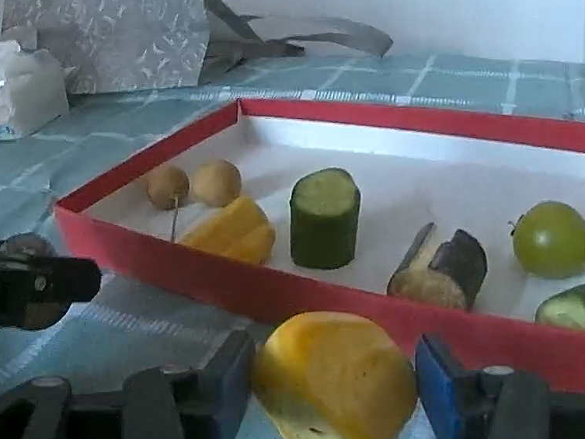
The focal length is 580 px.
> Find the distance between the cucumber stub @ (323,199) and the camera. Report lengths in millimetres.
Roughly 268 mm.
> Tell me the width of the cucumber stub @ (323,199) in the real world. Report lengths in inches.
Somewhere near 1.2 in.
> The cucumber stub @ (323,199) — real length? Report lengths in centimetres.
About 4.8 cm.
